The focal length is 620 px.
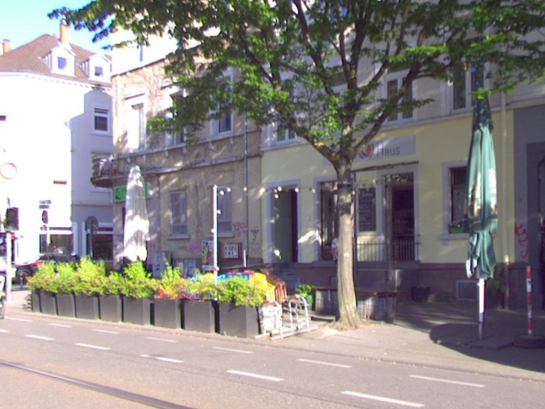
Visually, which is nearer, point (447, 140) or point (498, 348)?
point (498, 348)

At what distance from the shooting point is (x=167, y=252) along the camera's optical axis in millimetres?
23843

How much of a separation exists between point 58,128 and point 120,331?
30.3 meters

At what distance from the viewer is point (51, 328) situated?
1335 centimetres

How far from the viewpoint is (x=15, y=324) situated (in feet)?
46.5

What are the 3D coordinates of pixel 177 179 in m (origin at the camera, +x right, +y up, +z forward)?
(-3.52, 0.87, 23.88)

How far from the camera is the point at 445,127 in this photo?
15.8 m

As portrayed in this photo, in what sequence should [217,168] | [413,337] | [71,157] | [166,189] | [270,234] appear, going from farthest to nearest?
1. [71,157]
2. [166,189]
3. [217,168]
4. [270,234]
5. [413,337]

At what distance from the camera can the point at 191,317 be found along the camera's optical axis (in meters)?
12.4

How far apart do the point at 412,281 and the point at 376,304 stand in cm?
376

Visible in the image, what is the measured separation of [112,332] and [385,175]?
873 cm

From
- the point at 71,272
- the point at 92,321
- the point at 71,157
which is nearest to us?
the point at 92,321

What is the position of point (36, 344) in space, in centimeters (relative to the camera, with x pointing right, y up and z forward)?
(-390, -227, 1058)

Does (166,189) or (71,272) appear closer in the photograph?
(71,272)

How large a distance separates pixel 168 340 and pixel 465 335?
512 cm

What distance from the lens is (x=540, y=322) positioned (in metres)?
11.4

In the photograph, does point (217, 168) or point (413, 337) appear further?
point (217, 168)

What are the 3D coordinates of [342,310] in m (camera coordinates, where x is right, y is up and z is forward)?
(1.61, -2.35, 13.89)

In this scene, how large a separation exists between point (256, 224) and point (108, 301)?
7.07 metres

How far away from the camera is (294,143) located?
64.2 ft

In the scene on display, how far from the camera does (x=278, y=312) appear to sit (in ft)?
38.8

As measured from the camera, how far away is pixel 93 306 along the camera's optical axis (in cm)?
1510

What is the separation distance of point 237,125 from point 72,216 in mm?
22128
